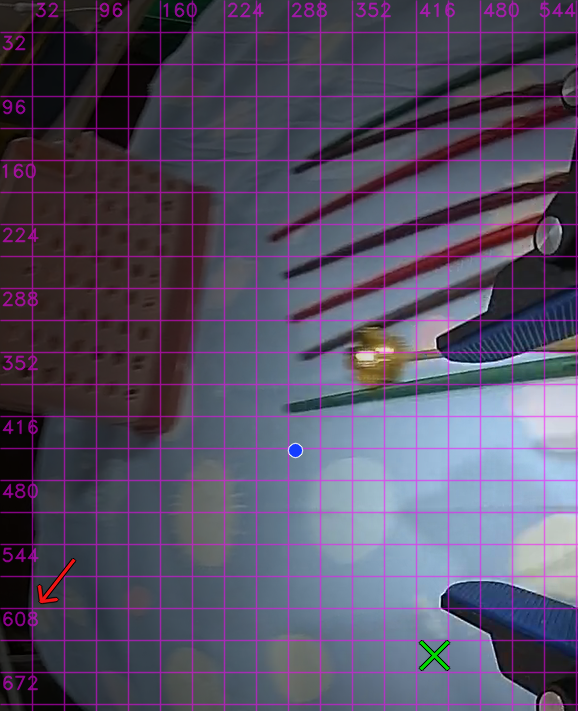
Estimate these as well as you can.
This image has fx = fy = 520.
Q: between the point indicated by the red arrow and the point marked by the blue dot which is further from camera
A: the point indicated by the red arrow
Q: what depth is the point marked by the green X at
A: roughly 17.8 cm
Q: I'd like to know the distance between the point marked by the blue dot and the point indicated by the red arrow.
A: roughly 29.9 cm
